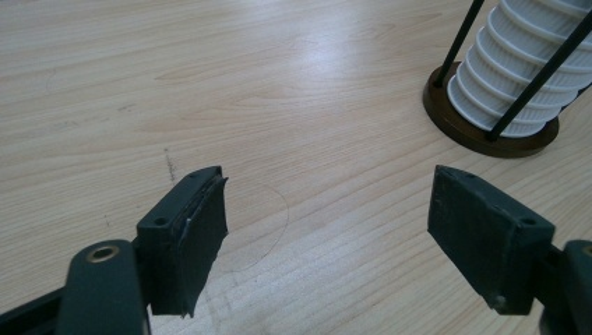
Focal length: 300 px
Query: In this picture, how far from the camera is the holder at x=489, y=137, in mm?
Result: 224 mm
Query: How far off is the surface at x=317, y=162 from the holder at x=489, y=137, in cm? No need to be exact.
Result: 13 cm
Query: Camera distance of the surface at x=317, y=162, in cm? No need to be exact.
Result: 22 cm
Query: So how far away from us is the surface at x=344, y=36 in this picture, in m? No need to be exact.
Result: 0.31 m
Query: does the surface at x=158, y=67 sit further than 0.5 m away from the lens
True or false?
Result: false
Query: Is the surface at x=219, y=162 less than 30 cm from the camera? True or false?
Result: true
